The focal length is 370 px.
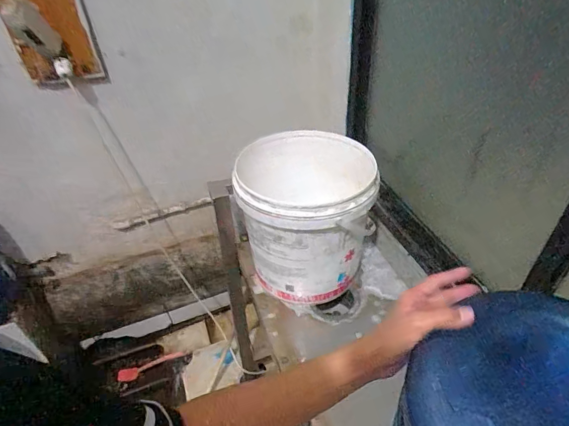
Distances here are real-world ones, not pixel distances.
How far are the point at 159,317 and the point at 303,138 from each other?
3.743 feet

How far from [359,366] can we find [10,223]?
127.9 centimetres

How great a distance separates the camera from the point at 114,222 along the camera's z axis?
1323mm

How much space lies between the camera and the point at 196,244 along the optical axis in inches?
57.90

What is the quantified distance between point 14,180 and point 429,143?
1.265 m

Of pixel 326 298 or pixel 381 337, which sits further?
pixel 326 298

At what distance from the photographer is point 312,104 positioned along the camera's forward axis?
1.281 meters

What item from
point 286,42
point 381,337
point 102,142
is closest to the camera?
point 381,337

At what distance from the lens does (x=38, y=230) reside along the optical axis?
1268 mm

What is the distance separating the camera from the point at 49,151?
117.6 cm

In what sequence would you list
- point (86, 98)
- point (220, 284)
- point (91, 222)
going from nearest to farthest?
point (86, 98)
point (91, 222)
point (220, 284)

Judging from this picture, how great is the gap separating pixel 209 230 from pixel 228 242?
86 mm

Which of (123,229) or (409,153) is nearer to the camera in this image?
(409,153)

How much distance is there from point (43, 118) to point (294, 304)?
2.950 ft

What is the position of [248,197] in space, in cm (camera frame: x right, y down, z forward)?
(-6.8, -3.0, 71.9)

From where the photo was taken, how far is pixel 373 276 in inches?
37.25

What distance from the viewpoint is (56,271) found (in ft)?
4.402

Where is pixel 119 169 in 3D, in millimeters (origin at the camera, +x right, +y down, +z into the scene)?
(-536, -142, 1241)

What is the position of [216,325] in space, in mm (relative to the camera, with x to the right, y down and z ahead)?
(-295, 493, 1628)

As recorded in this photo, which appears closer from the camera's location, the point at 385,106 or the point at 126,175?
the point at 385,106

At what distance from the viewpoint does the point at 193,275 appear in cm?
154.2

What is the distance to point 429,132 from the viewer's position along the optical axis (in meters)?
1.021

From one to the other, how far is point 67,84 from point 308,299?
838mm
